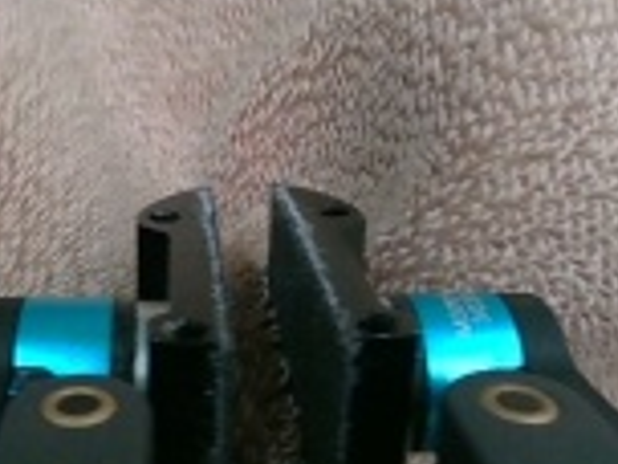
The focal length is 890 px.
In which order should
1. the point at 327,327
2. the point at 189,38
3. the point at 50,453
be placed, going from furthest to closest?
the point at 189,38
the point at 327,327
the point at 50,453

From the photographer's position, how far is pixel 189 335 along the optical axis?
3.29 inches

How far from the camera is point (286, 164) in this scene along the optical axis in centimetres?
14.8

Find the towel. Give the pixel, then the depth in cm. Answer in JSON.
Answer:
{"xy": [587, 30], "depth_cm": 16.0}

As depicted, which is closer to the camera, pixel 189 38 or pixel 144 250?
pixel 144 250

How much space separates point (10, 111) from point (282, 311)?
4.8 centimetres

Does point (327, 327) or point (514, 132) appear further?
point (514, 132)

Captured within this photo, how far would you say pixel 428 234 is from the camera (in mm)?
140

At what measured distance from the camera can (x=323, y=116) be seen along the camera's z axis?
153 millimetres

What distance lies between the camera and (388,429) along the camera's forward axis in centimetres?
8.4

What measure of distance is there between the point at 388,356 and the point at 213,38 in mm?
98

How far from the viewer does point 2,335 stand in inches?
3.24

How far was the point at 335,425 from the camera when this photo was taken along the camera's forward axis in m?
0.085

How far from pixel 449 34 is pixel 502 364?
0.278 ft

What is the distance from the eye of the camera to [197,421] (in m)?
0.082

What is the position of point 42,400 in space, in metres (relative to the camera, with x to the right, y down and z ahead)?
(-0.022, 0.014, 0.071)

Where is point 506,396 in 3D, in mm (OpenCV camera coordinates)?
(16, 14, 78)
